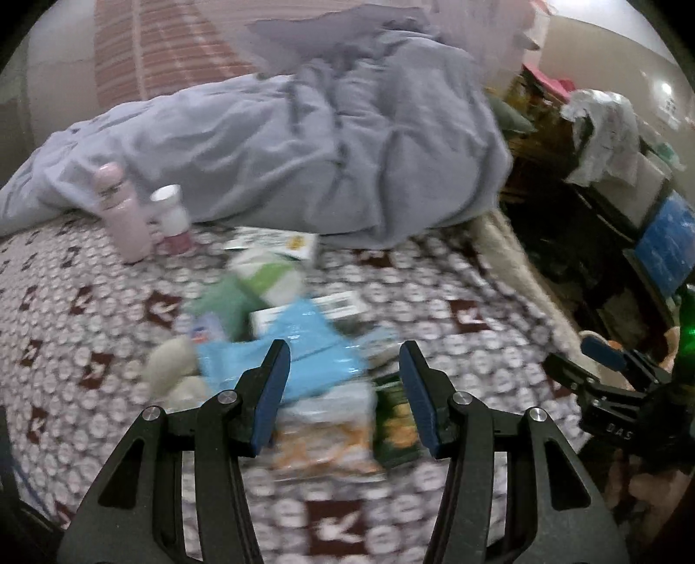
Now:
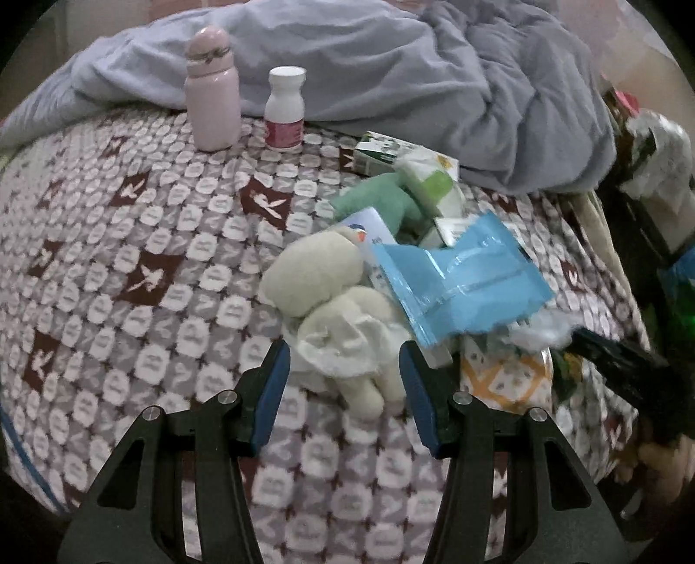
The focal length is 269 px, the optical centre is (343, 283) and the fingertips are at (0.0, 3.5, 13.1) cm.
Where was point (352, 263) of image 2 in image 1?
[189, 359]
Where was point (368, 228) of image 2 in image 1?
[210, 327]
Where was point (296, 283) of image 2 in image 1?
[158, 375]
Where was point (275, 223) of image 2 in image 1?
[167, 326]
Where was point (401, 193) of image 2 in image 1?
[236, 292]
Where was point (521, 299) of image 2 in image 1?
[317, 374]
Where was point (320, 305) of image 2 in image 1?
[171, 389]
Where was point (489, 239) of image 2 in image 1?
[288, 327]
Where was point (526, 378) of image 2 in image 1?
[337, 444]
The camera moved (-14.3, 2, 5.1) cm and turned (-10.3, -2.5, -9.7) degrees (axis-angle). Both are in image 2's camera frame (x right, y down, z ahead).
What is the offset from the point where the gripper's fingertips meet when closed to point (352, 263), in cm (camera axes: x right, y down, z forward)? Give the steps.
In image 1: (189, 359)
Lens distortion: too large to triangulate
Estimated depth ≈ 16.3 cm
Right of the camera = (x − centre x) × depth / focal length = (352 − 343) × 16.3 / 269 = 0.5 cm
Down from the camera = (y − centre y) × depth / focal length = (263 − 283) × 16.3 / 269 = -1.2 cm
From the fingertips = (right, down, depth) − fingertips = (0.5, -1.2, 16.3) − (0.0, 3.5, 13.1) = (0.5, -4.7, 3.2) cm
Between the fingers? no
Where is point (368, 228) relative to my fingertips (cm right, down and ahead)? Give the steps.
In image 1: (210, 327)
Lens distortion: too large to triangulate
Estimated depth ≈ 19.1 cm
Right of the camera = (x − centre x) × depth / focal length = (368 − 343) × 19.1 / 269 = 1.8 cm
Down from the camera = (y − centre y) × depth / focal length = (228 − 283) × 19.1 / 269 = -3.9 cm
From the fingertips = (right, down, depth) − fingertips = (1.8, -3.9, 19.1) − (0.0, 3.5, 13.1) = (1.8, -7.4, 6.0) cm
Between the fingers? no
